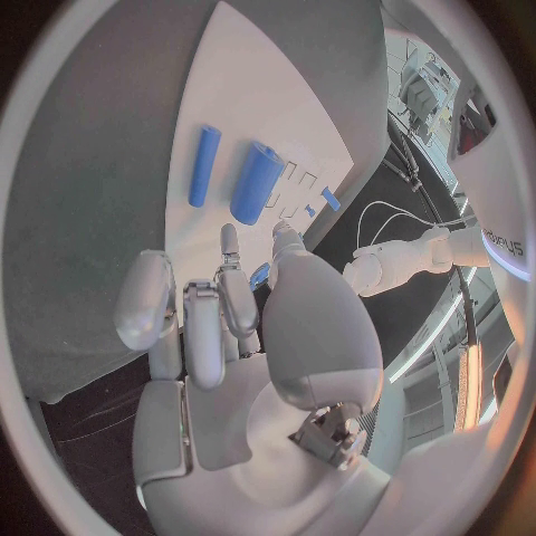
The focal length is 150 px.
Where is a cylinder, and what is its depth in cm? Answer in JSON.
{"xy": [261, 170], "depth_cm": 11.6}
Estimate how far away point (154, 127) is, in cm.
6.4
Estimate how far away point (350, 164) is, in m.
0.295
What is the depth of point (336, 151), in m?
0.214
